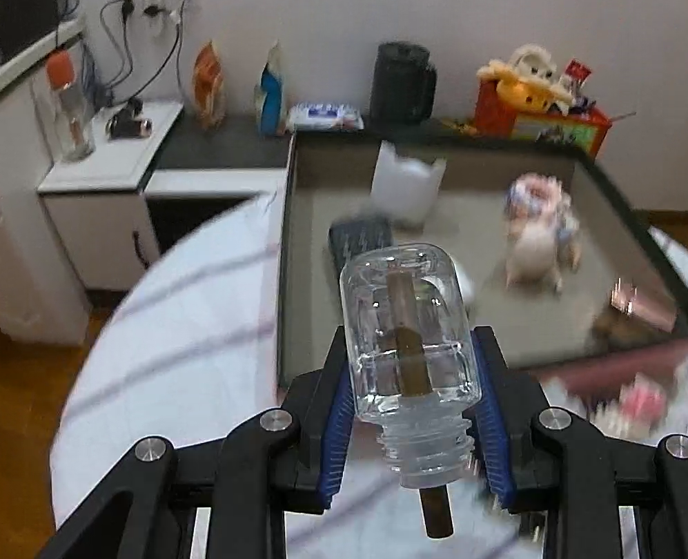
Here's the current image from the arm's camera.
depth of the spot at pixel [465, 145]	14.1 inches
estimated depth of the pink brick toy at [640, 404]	7.5 inches
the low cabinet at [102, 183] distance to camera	32.4 inches
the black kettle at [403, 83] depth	36.3 inches
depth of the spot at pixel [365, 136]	13.8 inches
